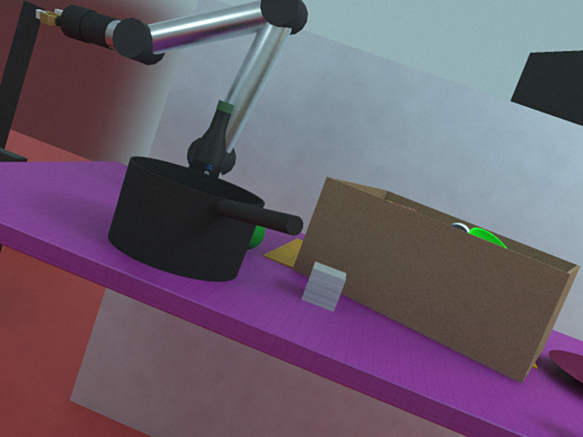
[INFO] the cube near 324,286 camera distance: 34.4 in
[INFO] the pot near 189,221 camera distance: 30.3 in
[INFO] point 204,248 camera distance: 30.9 in
